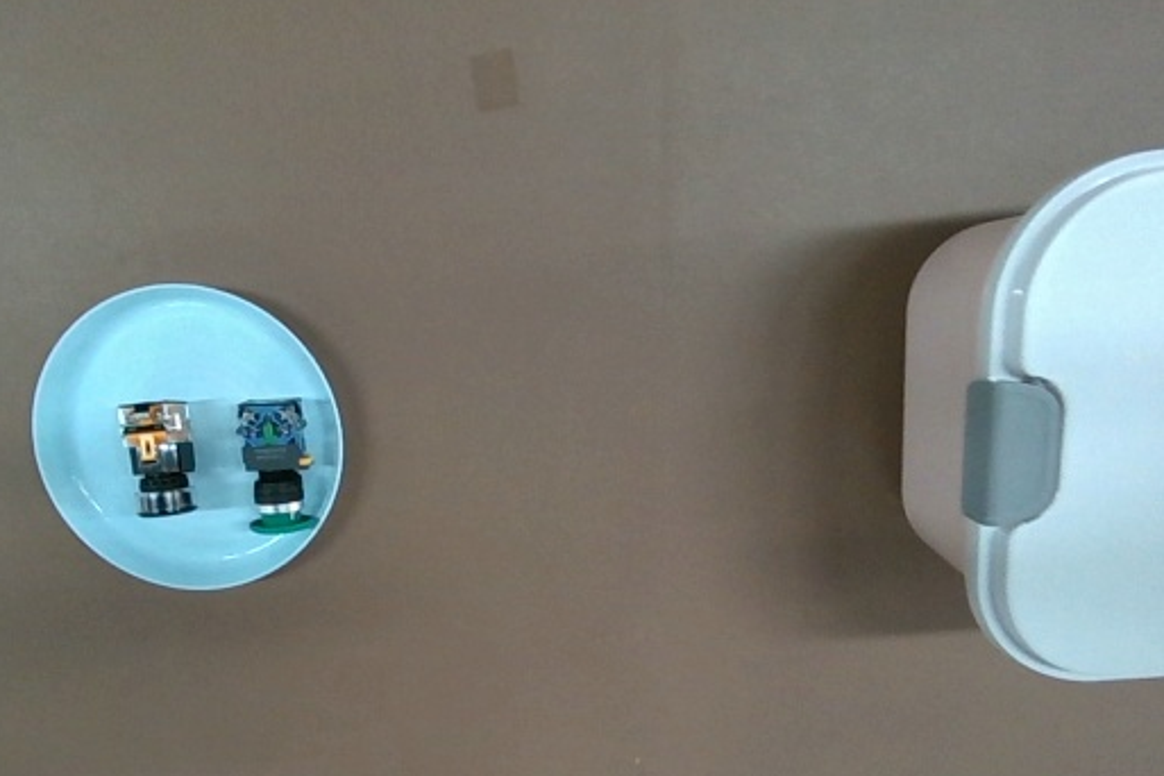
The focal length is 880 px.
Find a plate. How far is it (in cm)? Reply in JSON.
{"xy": [196, 343], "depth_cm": 52.2}
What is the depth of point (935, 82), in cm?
47.8
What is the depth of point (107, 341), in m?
0.522
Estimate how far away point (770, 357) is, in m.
0.520
